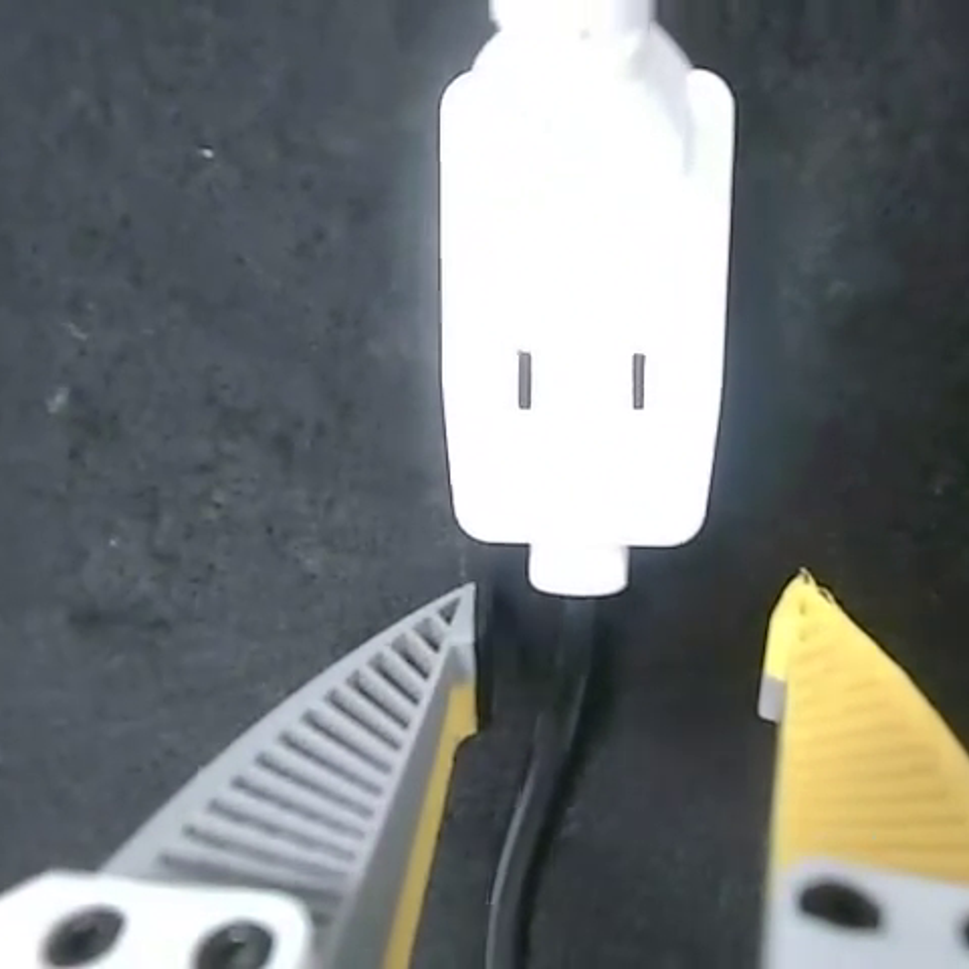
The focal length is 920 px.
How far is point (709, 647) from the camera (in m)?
0.119
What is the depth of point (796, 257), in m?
0.107
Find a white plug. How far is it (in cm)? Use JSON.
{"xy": [586, 142], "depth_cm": 8.3}
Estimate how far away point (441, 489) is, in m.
0.118
